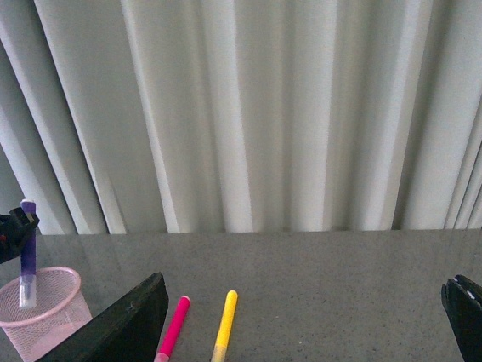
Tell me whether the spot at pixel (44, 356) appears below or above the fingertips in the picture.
The spot at pixel (44, 356) appears below the fingertips in the picture.
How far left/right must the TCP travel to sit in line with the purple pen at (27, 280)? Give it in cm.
It comes to 29.0 centimeters left.
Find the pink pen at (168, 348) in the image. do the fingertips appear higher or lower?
In the image, the fingertips appear higher than the pink pen at (168, 348).
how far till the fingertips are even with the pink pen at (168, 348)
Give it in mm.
About 194 millimeters along the axis.
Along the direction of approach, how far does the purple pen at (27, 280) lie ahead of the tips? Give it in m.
Something like 0.215 meters.
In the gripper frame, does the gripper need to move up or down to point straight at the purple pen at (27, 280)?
It's down in the gripper's frame.
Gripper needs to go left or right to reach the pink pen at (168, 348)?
Going by the photo, left.
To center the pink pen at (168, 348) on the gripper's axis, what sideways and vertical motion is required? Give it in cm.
Go 13.5 centimeters left and 28.4 centimeters down.
